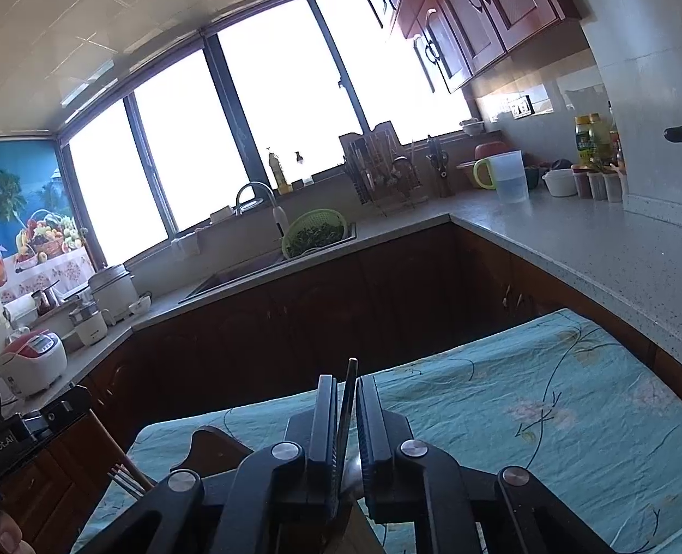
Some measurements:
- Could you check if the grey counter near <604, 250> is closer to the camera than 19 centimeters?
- no
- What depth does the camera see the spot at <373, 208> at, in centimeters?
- That's 170.1 centimeters.
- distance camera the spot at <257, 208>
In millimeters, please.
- It's about 1794 millimeters away.
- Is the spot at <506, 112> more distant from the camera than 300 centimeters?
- no
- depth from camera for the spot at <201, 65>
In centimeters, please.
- The camera is 167.4 centimeters from the spot at <201, 65>.
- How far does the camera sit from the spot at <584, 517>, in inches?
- Close to 5.9 inches.
